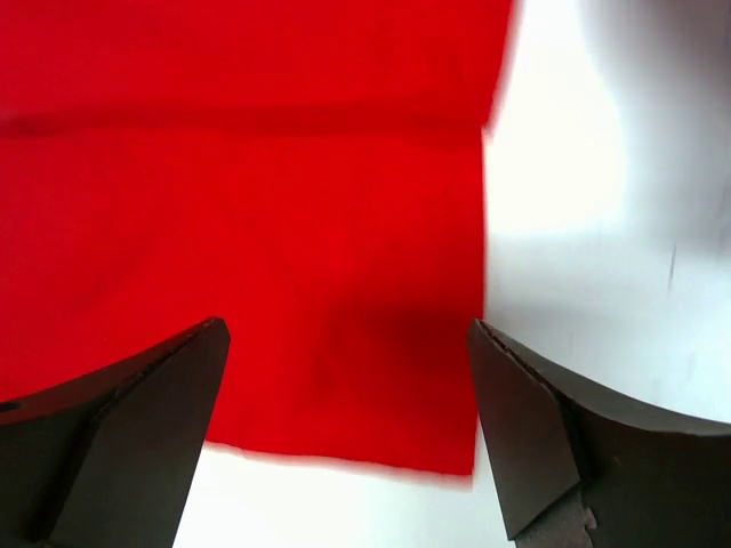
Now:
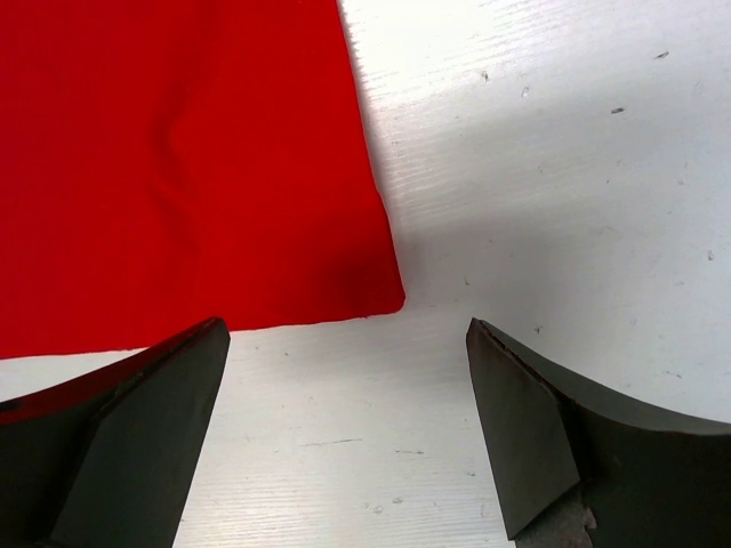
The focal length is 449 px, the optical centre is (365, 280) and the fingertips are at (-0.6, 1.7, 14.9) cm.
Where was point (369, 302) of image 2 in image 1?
[446, 463]
